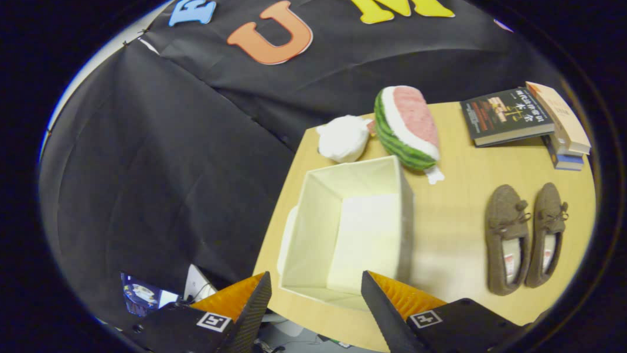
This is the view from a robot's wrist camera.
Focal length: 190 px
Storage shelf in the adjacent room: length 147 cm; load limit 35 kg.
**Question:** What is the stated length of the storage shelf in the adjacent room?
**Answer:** The storage shelf is stated to be 147 cm long.

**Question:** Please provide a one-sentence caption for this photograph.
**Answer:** A two-fingered gripper is positioned before an empty cream bin, with plush items, books and a pair of shoes nearby.

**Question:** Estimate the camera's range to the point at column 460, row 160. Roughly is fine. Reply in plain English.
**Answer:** Roughly 14 inches.

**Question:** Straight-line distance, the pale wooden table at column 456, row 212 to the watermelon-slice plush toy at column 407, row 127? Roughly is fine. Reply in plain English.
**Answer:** I'd say 9 inches.

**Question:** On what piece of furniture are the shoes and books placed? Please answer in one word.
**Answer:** Table

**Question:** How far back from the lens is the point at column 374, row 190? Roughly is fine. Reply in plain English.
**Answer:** Its depth is about 17 inches.

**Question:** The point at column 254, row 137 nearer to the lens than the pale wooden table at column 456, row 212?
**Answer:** Nope

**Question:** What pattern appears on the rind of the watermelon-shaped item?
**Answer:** Dark and light green stripes

